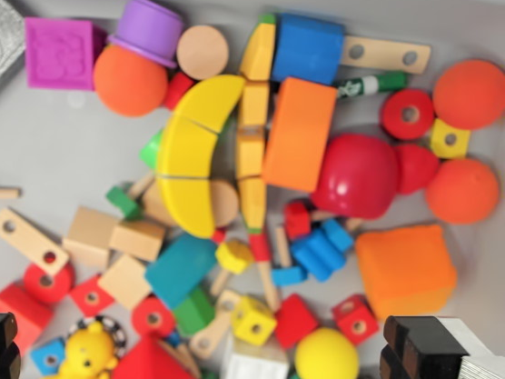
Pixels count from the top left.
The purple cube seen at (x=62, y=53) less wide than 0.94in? no
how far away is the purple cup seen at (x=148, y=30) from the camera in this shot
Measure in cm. 36.5cm
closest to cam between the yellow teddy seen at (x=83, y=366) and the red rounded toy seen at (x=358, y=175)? the red rounded toy
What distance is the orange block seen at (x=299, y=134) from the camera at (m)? 0.390m
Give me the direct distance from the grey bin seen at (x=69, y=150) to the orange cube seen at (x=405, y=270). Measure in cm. 34.6cm
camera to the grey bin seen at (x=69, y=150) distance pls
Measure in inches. 17.8in
